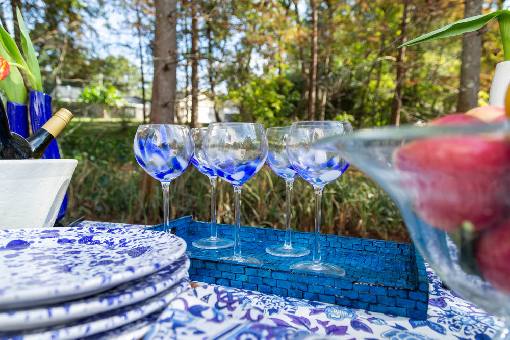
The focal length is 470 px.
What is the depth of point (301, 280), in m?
0.63
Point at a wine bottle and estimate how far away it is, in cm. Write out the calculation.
Location: (49, 131)
Edges: (32, 151), (68, 110)
Apparent size = √((68 − 32)² + (151 − 110)²) = 55 px
Physical size ≈ 9.9 cm
Distance from the camera = focal length × physical size / apparent size = 470 × 9.9 / 55 = 84.6 cm
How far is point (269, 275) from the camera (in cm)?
65.0
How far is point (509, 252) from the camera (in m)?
0.39
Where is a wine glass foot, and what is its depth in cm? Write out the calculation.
Location: (319, 268)
Edges: (290, 265), (345, 271)
Apparent size = √((345 − 290)² + (271 − 265)²) = 55 px
Physical size ≈ 7.8 cm
Distance from the camera = focal length × physical size / apparent size = 470 × 7.8 / 55 = 66.7 cm
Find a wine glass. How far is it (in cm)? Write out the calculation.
Location: (317, 175)
Edges: (315, 121), (320, 271)
Apparent size = √((320 − 315)² + (271 − 121)²) = 150 px
Physical size ≈ 22.3 cm
Distance from the camera = focal length × physical size / apparent size = 470 × 22.3 / 150 = 69.9 cm
